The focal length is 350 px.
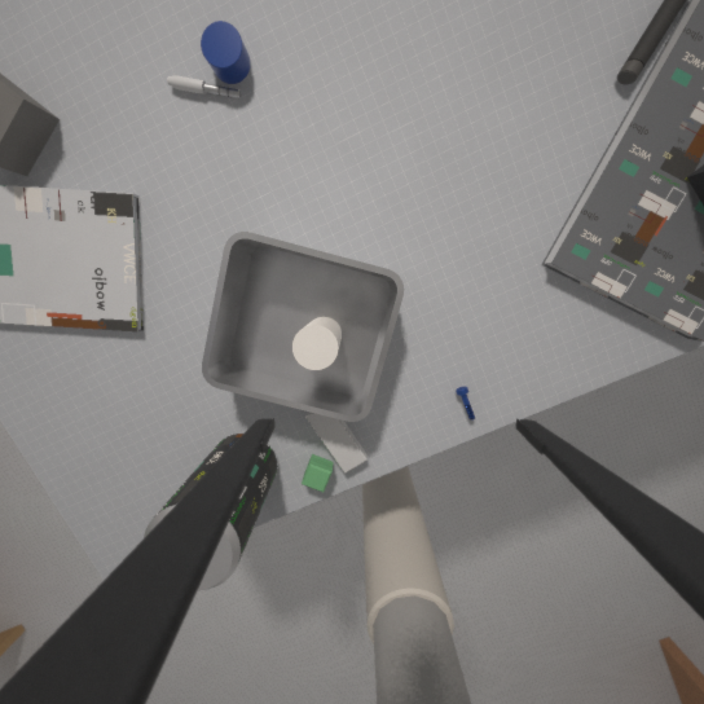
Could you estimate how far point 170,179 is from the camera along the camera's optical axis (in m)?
0.30

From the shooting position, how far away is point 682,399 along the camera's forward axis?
1099 mm

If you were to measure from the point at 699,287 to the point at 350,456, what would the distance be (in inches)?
13.31

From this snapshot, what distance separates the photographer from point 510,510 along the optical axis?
1174mm

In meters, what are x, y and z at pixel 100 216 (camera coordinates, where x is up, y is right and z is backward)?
(0.118, -0.220, -0.300)

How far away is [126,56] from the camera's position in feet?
0.94

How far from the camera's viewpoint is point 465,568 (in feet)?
3.99

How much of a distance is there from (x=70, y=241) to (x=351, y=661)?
63.13 inches

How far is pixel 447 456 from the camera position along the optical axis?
1.14m

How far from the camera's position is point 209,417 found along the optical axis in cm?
34.3

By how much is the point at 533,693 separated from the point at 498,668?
0.567ft

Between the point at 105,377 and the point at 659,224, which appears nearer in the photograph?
the point at 659,224

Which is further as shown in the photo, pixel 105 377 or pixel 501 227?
pixel 105 377

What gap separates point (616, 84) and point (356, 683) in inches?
70.57

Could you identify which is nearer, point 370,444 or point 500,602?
point 370,444

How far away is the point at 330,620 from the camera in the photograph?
1260 mm

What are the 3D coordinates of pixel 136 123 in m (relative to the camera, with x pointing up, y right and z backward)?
(0.196, -0.185, -0.295)
